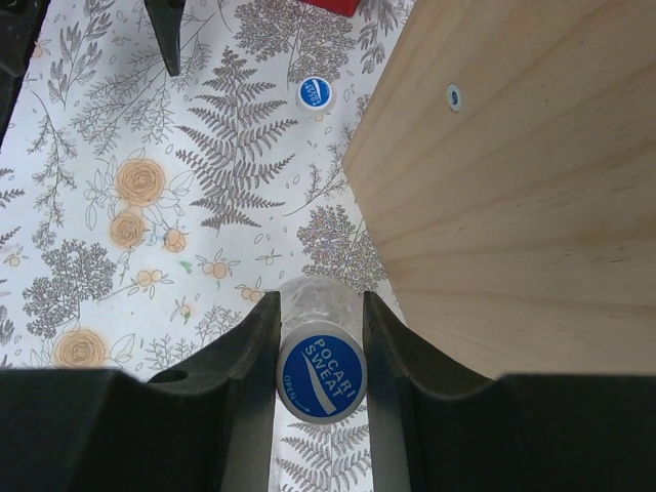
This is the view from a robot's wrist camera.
Would you say the spot at x=195, y=303 is behind the spot at x=426, y=263, depth-wise, from the camera's view? True or false?
Answer:
True
The spot at x=53, y=361 is how far from the spot at x=602, y=360? In inches, please.
Answer:
14.3 inches
Is the spot at x=239, y=340 more distant from the camera than 1.7 inches? True or false?
Answer:
True
